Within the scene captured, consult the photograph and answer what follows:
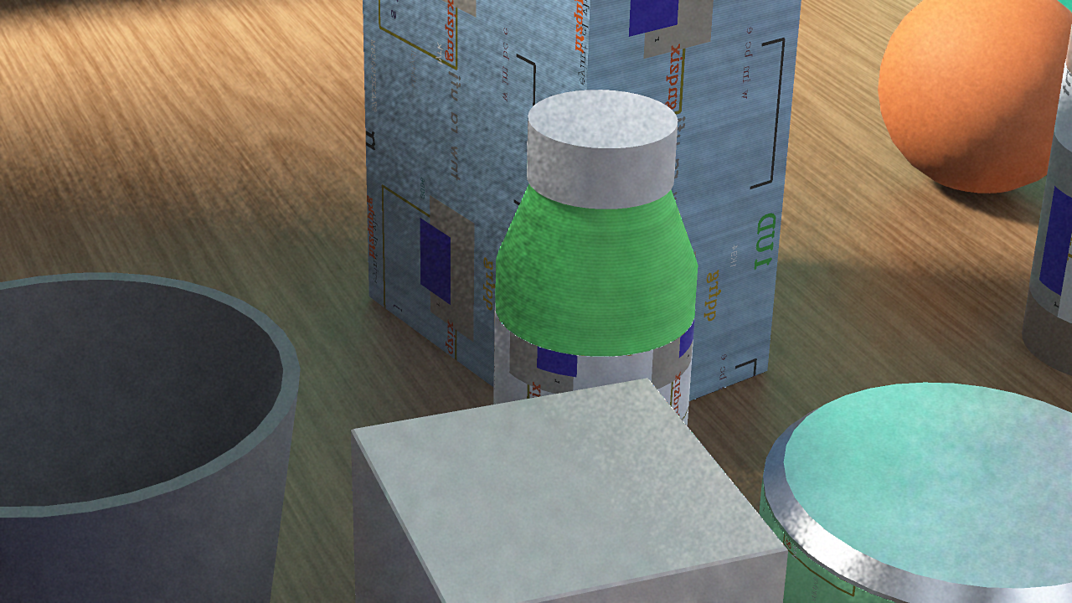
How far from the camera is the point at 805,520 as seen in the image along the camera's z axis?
1.272 feet

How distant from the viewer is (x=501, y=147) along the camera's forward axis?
46.2 centimetres

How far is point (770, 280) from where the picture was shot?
1.615 ft

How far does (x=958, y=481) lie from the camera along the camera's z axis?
1.312 ft

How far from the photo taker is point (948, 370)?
0.510 m

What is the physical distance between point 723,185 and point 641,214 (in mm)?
90

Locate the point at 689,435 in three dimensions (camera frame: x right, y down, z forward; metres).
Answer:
(0.029, 0.025, 0.364)

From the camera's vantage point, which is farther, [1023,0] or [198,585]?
[1023,0]

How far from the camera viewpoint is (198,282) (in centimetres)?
54.5

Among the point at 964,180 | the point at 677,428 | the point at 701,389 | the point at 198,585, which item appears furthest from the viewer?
the point at 964,180

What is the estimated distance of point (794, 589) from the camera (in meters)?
0.391

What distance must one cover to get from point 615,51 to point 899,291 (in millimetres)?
158

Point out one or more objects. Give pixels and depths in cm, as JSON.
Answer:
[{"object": "ball", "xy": [976, 90], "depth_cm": 56.8}]

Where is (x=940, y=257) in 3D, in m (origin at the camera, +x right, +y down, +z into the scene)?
(0.120, -0.013, 0.569)

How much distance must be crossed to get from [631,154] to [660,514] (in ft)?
0.242

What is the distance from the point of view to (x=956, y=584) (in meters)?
0.369

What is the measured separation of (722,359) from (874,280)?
82 millimetres
